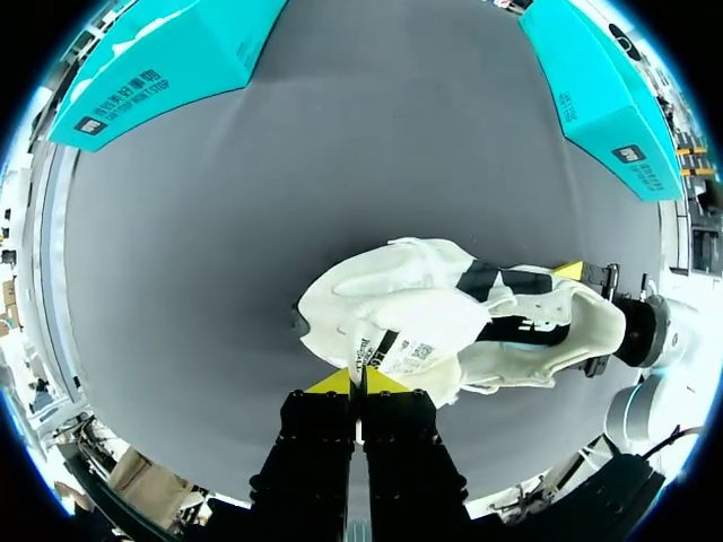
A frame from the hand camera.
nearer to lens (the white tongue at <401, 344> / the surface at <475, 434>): the white tongue at <401, 344>
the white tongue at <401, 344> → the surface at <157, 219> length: 280 mm
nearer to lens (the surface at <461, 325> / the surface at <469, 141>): the surface at <461, 325>
